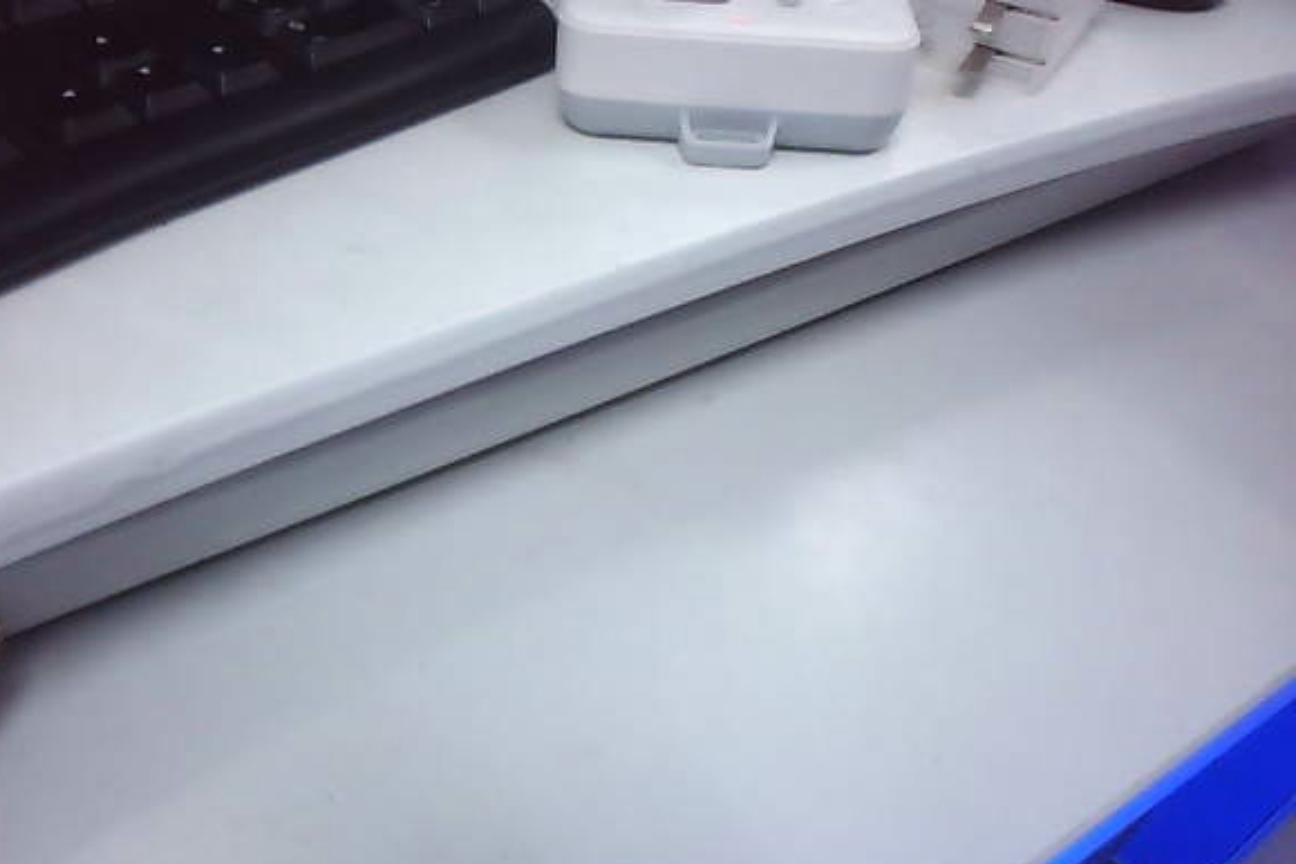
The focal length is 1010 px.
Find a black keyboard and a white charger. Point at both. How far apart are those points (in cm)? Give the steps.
Black keyboard: at (34, 128), depth ≈ 21.9 cm
White charger: at (737, 79), depth ≈ 24.8 cm
Offset across the image ≈ 15.6 cm
Depth offset = 24.8 − 21.9 = 2.9 cm
Total distance = √(offset across the image² + depth offset²) = √(15.6² + 2.9²) = 15.9 cm
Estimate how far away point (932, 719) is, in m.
0.21
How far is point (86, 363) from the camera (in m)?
0.20
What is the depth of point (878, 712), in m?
0.21
